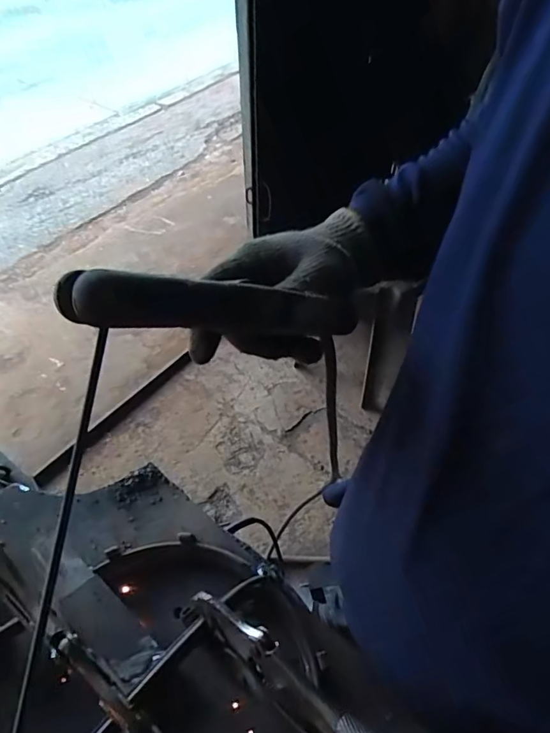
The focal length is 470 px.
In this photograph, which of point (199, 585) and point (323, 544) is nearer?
point (199, 585)

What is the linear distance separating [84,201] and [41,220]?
0.244 meters

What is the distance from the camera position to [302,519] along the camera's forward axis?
1240 mm

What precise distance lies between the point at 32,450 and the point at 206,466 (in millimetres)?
545

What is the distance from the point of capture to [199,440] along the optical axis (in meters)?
1.413

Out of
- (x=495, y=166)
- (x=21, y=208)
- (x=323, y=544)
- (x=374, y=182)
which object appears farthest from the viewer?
(x=21, y=208)

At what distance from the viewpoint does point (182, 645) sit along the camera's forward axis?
0.270m

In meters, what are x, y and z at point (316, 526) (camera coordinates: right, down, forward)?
(0.110, 0.423, 1.240)

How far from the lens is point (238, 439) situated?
141.0 cm

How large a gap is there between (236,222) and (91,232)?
0.769 meters

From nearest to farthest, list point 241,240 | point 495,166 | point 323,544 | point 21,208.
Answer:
point 495,166 < point 323,544 < point 241,240 < point 21,208

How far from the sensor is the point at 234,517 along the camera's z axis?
1.252 metres

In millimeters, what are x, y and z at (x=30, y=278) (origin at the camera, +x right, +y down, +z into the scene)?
(-1110, -399, 2142)

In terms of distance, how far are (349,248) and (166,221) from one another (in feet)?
6.904

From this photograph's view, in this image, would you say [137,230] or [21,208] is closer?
[137,230]

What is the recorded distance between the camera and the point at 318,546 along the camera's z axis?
1.213m

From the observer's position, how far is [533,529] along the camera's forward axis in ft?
0.683

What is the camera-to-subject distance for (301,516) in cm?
124.0

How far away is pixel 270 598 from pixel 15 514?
243 millimetres

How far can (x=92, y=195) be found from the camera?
2.587m

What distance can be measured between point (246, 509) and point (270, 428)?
0.851 ft

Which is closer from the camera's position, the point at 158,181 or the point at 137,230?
the point at 137,230

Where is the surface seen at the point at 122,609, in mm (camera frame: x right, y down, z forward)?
(-95, 151, 291)
